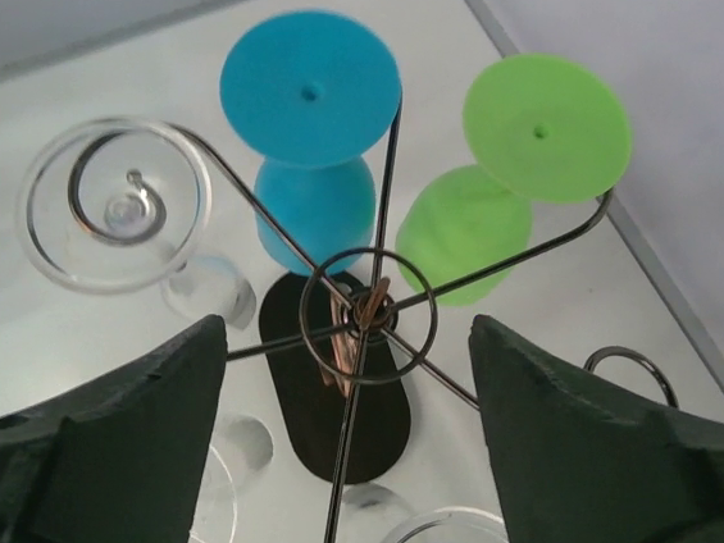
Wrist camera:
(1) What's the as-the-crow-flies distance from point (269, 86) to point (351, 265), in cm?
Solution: roughly 33.7 centimetres
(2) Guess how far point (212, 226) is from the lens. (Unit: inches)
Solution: roughly 21.3 inches
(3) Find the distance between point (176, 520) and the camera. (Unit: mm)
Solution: roughly 106 millimetres
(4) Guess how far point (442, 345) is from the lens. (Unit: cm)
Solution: roughly 52.9 centimetres
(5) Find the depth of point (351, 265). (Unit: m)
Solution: roughly 0.535 metres
